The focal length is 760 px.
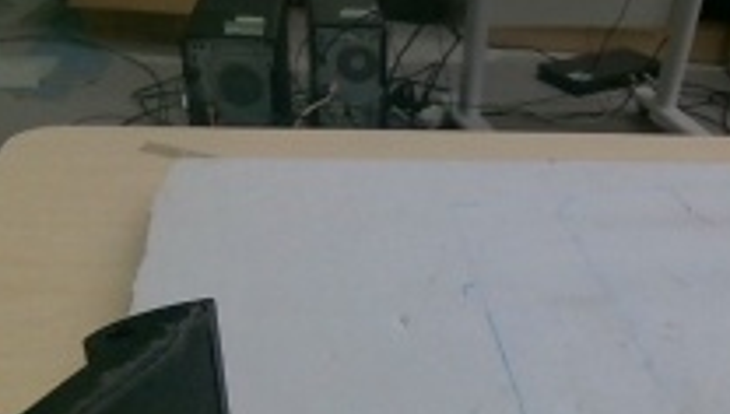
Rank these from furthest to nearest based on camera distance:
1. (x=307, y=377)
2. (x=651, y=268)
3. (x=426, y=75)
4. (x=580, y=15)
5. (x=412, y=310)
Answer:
(x=580, y=15) → (x=426, y=75) → (x=651, y=268) → (x=412, y=310) → (x=307, y=377)

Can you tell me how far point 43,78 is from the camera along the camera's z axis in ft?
7.389

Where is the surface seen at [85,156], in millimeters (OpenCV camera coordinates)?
(-143, -25, 441)

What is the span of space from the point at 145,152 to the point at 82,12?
245.3 centimetres

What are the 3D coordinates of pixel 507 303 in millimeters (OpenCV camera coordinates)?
(57, 38, 299)

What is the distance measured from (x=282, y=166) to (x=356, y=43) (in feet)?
4.327

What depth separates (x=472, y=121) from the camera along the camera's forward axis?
6.275 feet

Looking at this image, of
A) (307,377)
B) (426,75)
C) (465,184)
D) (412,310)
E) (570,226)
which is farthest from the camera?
(426,75)

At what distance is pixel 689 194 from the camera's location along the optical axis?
0.385 meters

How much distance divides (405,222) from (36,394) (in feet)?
0.523

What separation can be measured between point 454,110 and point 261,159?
159.3 centimetres

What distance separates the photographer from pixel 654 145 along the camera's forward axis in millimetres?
481

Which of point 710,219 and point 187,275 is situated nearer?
point 187,275

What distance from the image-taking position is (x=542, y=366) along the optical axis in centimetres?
26.5

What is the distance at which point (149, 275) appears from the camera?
315mm

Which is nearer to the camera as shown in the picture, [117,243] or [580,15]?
[117,243]

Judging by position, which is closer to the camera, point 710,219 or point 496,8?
point 710,219

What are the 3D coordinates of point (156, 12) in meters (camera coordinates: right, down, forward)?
(-0.586, -0.558, 2.456)

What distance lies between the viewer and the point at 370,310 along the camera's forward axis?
0.295 m

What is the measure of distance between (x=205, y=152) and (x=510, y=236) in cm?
19.1

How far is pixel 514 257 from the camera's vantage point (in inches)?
12.92

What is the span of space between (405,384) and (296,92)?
154.3 centimetres

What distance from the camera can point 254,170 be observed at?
39.4 cm
